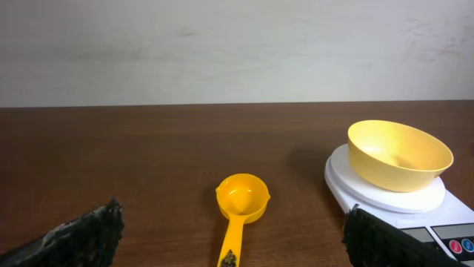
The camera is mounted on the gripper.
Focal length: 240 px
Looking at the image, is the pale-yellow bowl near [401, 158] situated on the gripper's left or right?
right
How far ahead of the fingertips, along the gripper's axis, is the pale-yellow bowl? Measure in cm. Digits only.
23.1
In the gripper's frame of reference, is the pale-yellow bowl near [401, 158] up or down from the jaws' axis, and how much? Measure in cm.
11.5 down
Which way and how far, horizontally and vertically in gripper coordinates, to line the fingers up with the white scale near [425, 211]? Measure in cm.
22.7 right, then 13.7 down
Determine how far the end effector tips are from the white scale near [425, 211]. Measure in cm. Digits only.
30.2
